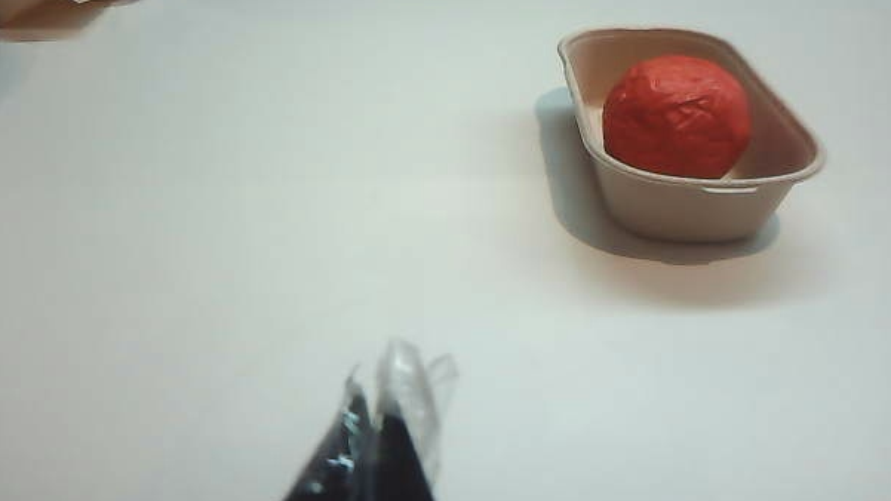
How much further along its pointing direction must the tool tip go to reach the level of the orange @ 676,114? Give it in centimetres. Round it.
24 centimetres
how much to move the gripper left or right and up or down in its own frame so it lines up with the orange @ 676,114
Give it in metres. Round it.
right by 0.13 metres and down by 0.07 metres
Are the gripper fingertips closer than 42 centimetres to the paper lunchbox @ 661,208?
yes
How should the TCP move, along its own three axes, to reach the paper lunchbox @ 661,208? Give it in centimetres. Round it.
right by 12 centimetres, down by 10 centimetres and forward by 21 centimetres
